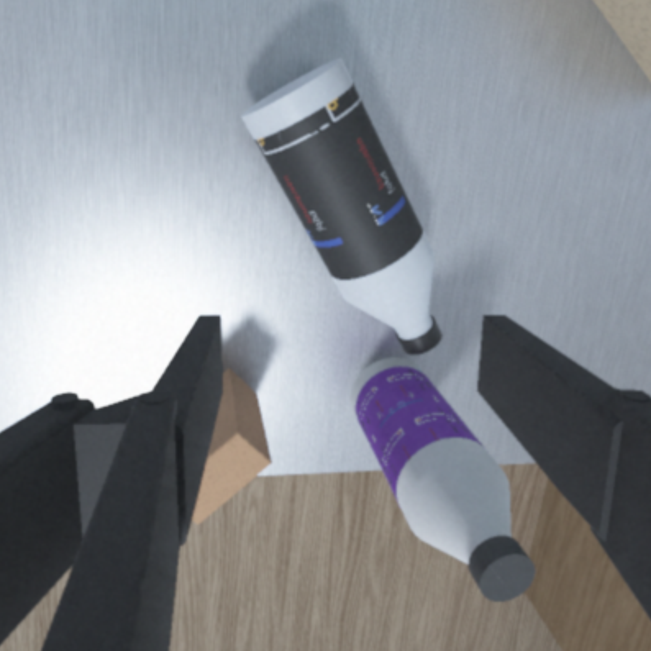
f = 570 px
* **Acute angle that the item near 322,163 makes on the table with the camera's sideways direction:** 62°
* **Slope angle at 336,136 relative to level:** 10°
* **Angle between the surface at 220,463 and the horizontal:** 1°
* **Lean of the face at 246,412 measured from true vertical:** 0°
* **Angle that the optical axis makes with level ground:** 64°
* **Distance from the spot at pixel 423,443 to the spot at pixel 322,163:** 179 millimeters
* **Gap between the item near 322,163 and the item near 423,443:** 22 millimeters
